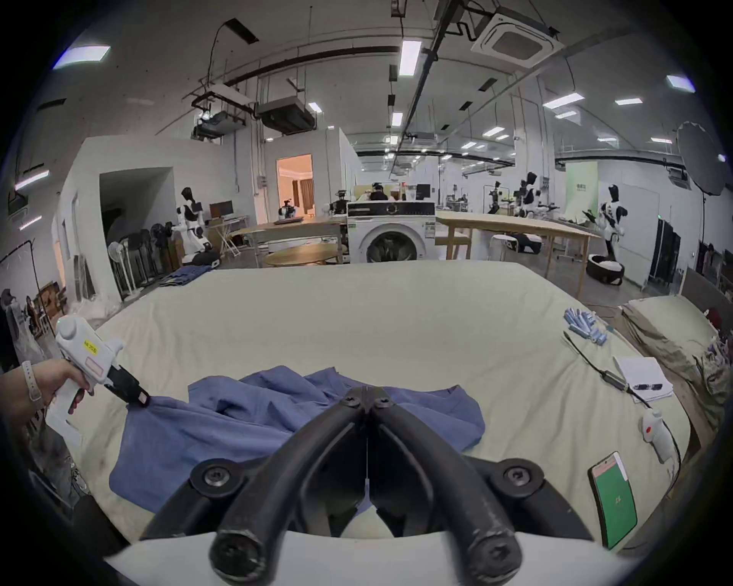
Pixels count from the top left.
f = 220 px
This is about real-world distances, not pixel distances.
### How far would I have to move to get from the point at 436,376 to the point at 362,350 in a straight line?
The distance is about 6 inches.

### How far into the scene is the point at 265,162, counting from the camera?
Somewhere near 209 inches.

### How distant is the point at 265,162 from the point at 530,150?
305 inches

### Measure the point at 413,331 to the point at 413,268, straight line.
approx 19 inches

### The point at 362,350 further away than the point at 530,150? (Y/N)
N.

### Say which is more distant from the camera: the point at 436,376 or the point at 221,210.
The point at 221,210, I'd say.

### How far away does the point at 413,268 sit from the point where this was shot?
Looks like 36 inches.

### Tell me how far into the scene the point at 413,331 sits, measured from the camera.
Looks like 19 inches.

